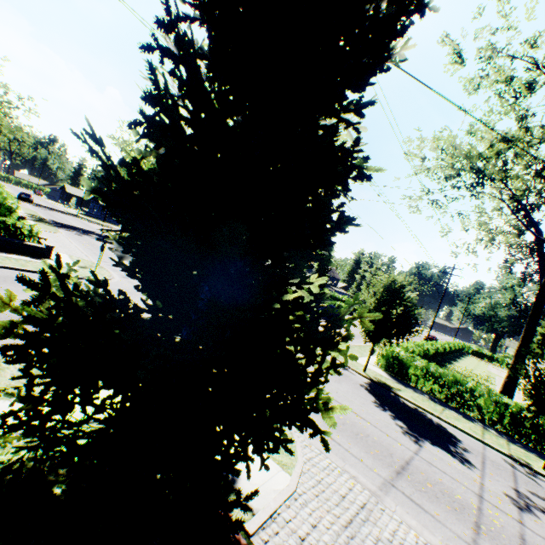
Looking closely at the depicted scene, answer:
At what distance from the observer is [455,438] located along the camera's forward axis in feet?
37.6

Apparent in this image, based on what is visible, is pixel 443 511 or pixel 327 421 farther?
pixel 443 511

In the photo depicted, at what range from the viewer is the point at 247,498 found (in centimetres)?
267

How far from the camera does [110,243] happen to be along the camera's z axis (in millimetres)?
16875

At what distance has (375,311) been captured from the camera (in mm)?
16281

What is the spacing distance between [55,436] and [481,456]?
45.9 ft

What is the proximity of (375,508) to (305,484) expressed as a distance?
5.38 feet

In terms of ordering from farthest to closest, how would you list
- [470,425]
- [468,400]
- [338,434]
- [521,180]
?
[521,180]
[468,400]
[470,425]
[338,434]

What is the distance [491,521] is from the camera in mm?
6988

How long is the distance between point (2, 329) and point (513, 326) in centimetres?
9064

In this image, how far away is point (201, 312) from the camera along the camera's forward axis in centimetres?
414

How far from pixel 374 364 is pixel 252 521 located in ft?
53.6

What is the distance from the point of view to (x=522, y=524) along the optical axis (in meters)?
7.33

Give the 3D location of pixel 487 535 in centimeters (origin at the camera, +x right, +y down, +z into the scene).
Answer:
(508, 621, 644)

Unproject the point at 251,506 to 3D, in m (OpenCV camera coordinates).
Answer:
(-0.38, 4.27, 4.98)

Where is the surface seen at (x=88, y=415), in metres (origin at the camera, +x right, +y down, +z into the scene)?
(-2.79, 2.18, 4.15)

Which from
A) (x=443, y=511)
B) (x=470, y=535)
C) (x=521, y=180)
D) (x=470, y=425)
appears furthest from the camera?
(x=521, y=180)

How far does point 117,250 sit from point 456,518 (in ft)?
32.0

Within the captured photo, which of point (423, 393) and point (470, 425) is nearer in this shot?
point (470, 425)

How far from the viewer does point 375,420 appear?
10.5 metres

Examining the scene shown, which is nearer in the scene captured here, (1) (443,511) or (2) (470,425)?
(1) (443,511)

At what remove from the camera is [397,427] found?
1053 centimetres

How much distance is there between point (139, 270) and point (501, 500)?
11.8m
